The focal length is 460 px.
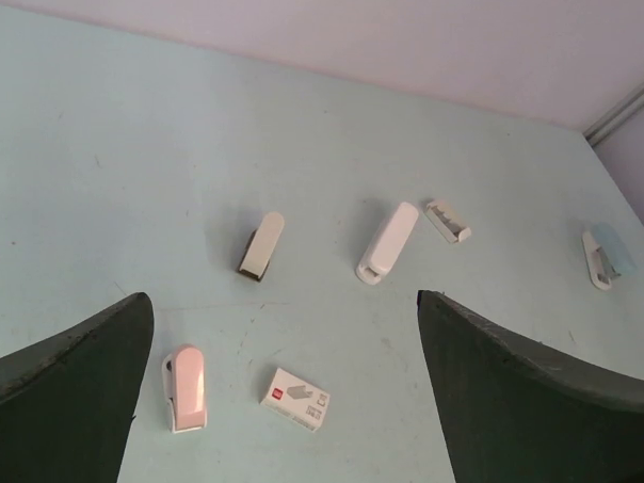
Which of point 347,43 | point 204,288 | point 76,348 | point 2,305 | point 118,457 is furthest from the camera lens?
point 347,43

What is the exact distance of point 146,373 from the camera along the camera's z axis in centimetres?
37.0

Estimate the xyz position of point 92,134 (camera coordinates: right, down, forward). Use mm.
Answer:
(-247, -115, 474)

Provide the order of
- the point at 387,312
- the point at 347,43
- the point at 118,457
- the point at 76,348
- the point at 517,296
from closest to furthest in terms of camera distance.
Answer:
1. the point at 76,348
2. the point at 118,457
3. the point at 387,312
4. the point at 517,296
5. the point at 347,43

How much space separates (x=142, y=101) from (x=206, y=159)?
0.107 m

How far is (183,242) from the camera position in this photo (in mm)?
451

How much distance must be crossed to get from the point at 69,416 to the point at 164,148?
0.457 m

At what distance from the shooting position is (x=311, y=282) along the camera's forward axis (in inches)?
19.26

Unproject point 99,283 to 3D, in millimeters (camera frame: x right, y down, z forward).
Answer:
(-198, 37, 394)

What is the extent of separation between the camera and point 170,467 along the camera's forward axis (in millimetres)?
341

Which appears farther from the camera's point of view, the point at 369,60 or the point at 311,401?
the point at 369,60

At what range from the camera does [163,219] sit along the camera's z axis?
1.499 feet

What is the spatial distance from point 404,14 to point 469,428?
2.168 ft

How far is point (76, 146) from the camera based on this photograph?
0.459 m

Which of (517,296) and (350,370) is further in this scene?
(517,296)

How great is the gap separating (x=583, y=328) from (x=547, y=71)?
444mm

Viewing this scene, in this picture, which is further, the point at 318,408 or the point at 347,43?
the point at 347,43

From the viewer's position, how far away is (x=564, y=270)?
2.238ft

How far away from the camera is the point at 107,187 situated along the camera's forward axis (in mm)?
449

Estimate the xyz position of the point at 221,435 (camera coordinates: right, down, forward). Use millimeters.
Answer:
(-83, 160, 369)

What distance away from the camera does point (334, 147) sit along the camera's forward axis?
62.4 cm

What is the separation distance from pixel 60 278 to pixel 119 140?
17.8 centimetres

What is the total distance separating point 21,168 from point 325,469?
0.397 metres
